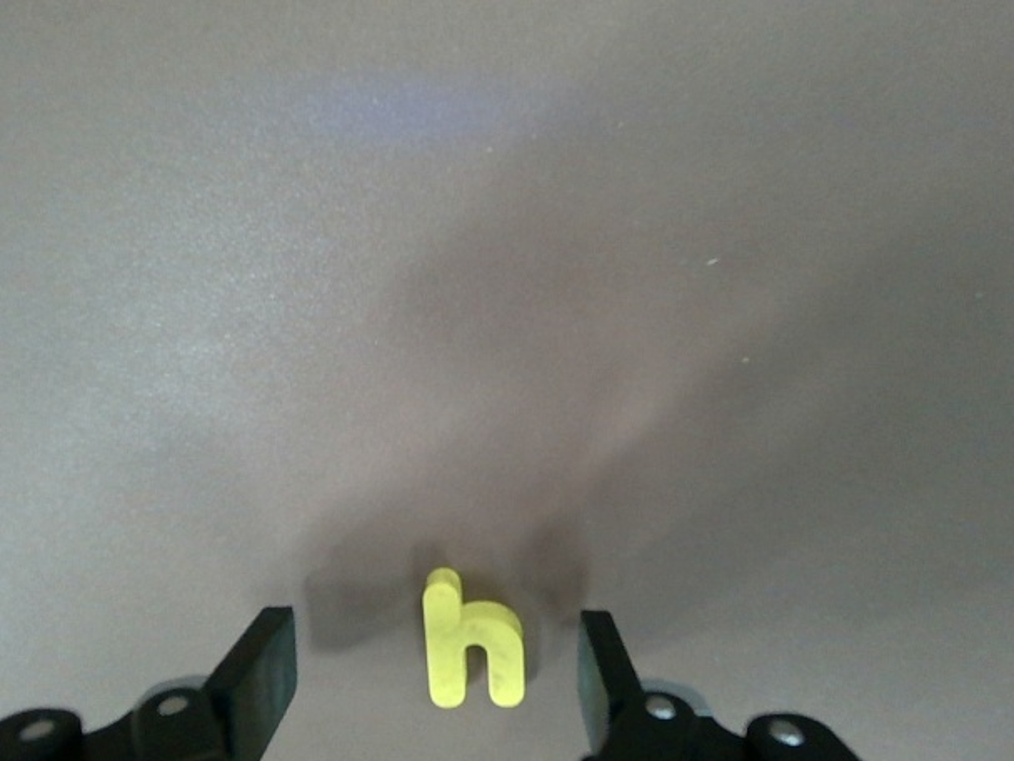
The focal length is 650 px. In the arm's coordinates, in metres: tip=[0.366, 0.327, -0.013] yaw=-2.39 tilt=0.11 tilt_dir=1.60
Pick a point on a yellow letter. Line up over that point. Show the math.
Yellow letter: at (456, 624)
Going straight down, the gripper lands at: (442, 638)
Error right in the picture ≈ 0.005 m
Error up in the picture ≈ 0.010 m
Picture right, in the arm's axes = (cos(yaw), sin(yaw)) = (cos(-2.39), sin(-2.39)) = (-0.731, -0.683)
Picture up, in the arm's axes = (-sin(yaw), cos(yaw)) = (0.683, -0.731)
Move = error right × picture right + error up × picture up = 0.005 × (-0.731, -0.683) + 0.010 × (0.683, -0.731) = (0.003, -0.011) m
Target = tip + move = (0.366, 0.327) + (0.003, -0.011) = (0.369, 0.316) m
Distance to move = √(0.003² + (-0.011)²) = 0.011 m
Lined up already (within 0.02 m)? 0.011 < 0.02, so yes
